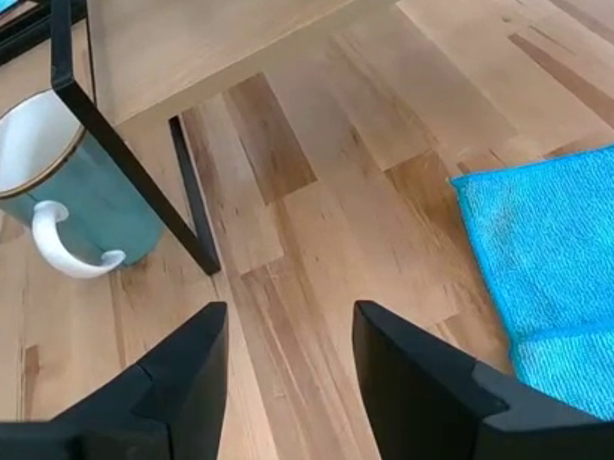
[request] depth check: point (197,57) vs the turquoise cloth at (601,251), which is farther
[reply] The turquoise cloth at (601,251)
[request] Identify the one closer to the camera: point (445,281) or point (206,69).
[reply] Point (206,69)
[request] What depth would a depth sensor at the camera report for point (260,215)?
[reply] 14.4in
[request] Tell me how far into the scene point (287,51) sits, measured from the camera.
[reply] 9.3in
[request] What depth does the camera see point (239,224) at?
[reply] 14.4in
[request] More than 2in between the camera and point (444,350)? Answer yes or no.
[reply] Yes
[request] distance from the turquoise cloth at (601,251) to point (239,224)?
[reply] 9.0in
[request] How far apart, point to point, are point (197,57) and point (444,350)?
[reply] 8.1in
